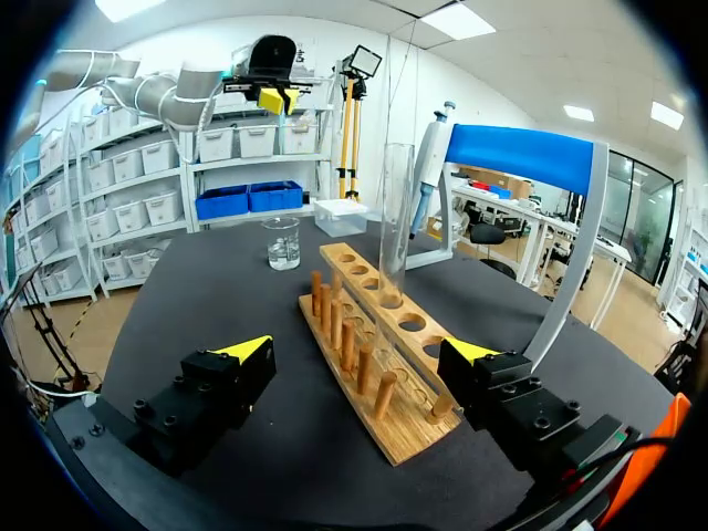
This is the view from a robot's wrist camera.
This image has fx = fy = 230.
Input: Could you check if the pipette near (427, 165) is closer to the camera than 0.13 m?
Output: no
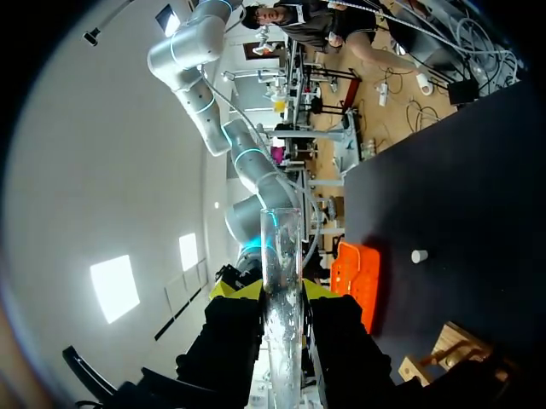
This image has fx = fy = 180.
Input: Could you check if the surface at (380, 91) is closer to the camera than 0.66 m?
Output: no
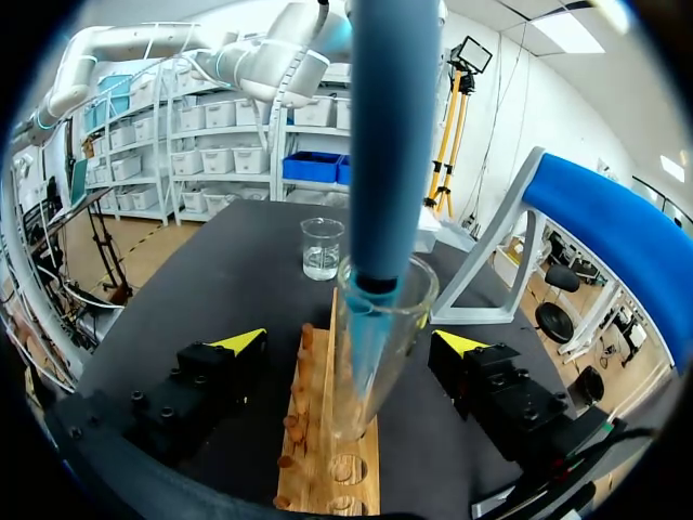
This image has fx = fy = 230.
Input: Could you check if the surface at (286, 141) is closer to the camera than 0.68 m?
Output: no
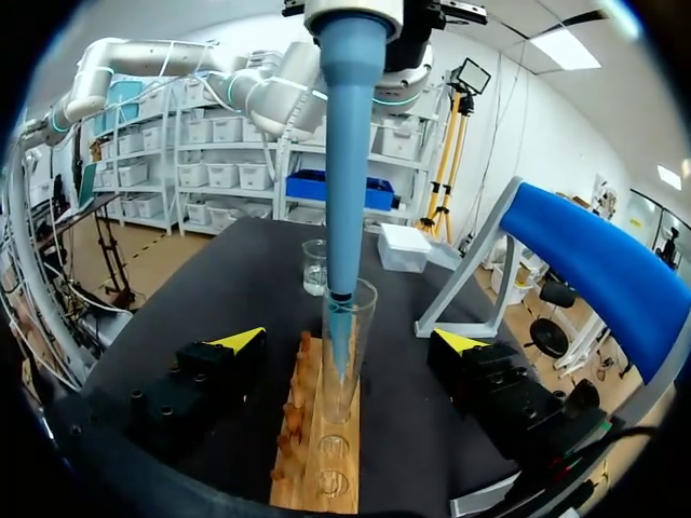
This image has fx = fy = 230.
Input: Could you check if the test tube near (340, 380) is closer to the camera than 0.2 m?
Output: yes
